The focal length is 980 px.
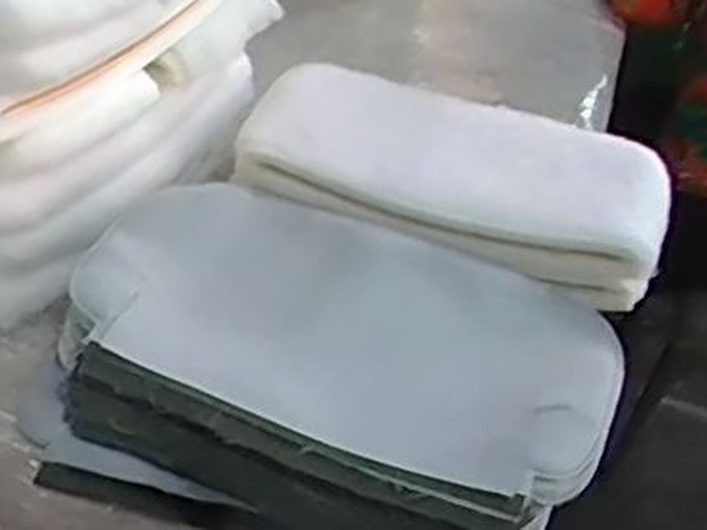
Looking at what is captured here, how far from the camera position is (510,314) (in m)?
0.88

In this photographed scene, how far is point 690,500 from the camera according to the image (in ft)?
5.83

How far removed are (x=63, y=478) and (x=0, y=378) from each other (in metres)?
0.14

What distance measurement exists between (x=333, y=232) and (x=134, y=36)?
249 millimetres

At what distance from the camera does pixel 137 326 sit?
82.0cm

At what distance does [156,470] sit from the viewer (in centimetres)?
85.0

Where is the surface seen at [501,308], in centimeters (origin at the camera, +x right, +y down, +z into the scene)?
(13.4, 3.9, 88.9)

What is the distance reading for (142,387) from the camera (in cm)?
80.4

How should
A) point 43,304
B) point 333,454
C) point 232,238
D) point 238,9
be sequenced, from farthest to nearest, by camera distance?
point 238,9, point 43,304, point 232,238, point 333,454

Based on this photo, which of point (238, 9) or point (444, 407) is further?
point (238, 9)

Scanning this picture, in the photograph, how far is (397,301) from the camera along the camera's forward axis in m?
0.86

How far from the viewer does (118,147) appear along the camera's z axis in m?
1.02

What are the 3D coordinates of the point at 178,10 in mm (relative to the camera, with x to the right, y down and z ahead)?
(-182, -263, 1013)

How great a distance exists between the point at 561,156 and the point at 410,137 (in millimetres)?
158

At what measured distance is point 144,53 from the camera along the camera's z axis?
3.298 feet

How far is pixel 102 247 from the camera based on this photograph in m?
0.88

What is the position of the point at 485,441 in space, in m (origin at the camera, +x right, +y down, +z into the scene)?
(0.104, 0.140, 0.777)

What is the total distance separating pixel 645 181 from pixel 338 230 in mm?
375

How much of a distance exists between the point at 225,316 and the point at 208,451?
0.373 feet

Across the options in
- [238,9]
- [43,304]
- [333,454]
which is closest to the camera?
[333,454]

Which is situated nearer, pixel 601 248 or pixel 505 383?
pixel 505 383

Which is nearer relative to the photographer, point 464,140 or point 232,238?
point 232,238

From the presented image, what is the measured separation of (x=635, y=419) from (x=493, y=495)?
116.3cm
